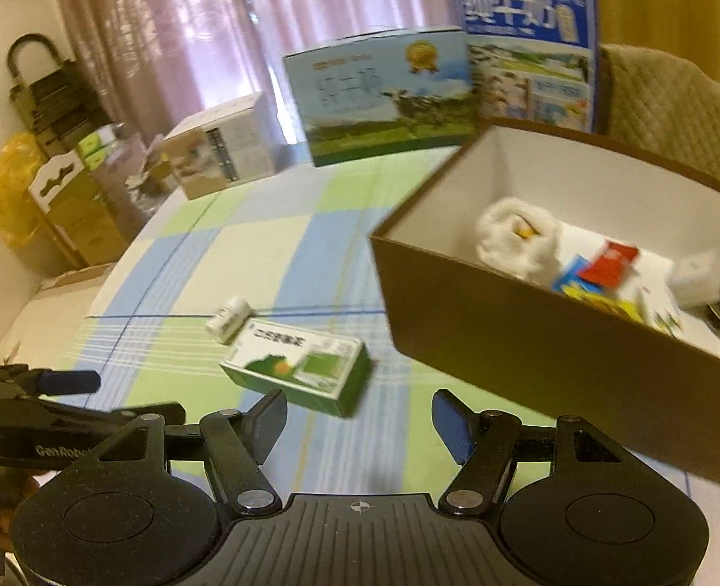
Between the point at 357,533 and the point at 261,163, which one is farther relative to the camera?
the point at 261,163

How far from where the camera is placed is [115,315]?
419 millimetres

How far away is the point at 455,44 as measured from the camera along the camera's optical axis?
0.420m

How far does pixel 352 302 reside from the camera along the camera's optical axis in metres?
0.349

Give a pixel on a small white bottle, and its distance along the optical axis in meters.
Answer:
[227,318], 0.338 meters

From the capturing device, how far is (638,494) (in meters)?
0.045

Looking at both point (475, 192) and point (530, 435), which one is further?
point (475, 192)

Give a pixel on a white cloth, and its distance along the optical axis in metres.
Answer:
[515,238], 0.274 metres

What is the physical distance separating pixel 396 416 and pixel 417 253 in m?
0.128

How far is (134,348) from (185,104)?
1.515 metres

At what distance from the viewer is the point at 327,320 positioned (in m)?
0.339

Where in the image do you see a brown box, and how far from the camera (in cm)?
[542,343], 18.2 cm

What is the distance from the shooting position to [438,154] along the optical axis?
53.4 cm

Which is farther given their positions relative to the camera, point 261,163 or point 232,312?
point 261,163

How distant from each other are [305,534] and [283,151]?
69.6 centimetres

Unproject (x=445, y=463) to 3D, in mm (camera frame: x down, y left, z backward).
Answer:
(117, -59, -221)

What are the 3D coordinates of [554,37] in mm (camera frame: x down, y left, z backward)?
(-377, -281, -363)

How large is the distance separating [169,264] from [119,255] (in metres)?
0.873

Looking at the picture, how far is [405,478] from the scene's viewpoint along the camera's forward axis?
8.64 inches

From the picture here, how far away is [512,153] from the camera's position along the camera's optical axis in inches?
13.84
